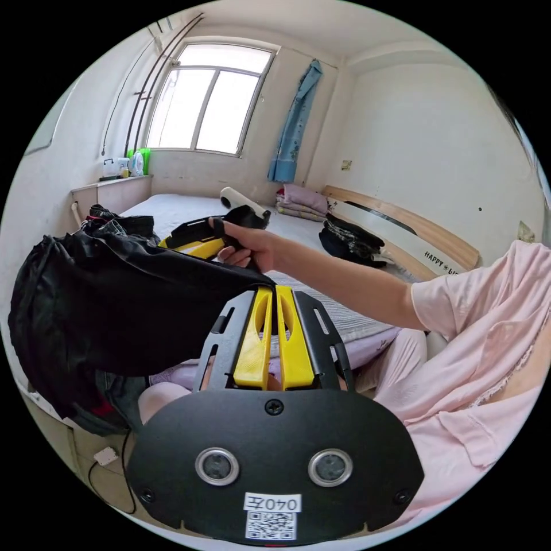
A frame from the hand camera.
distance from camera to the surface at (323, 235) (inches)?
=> Close to 53.9 inches.
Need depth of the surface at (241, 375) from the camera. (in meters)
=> That's 0.062 meters.
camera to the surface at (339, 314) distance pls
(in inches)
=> It's roughly 25.5 inches from the lens.
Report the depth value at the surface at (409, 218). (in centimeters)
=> Looks like 129.0 centimeters.
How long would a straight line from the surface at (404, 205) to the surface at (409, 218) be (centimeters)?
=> It comes to 17.4 centimeters.
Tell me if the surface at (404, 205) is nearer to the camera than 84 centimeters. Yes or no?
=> no
